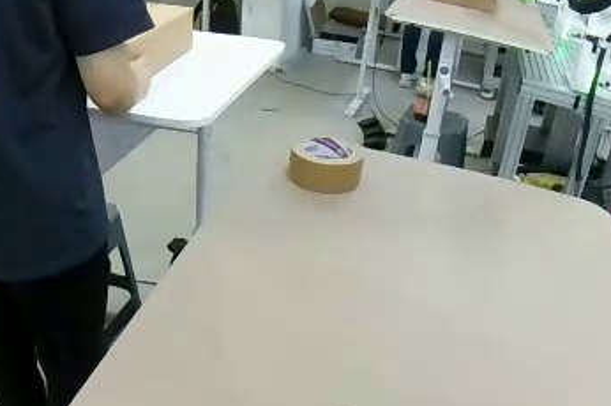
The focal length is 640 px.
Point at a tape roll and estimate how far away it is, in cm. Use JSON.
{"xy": [325, 165], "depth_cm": 89.2}
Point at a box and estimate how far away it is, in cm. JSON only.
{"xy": [165, 45], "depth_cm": 131.5}
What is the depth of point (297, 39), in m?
4.092
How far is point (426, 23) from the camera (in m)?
1.941
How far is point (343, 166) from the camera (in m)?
0.896
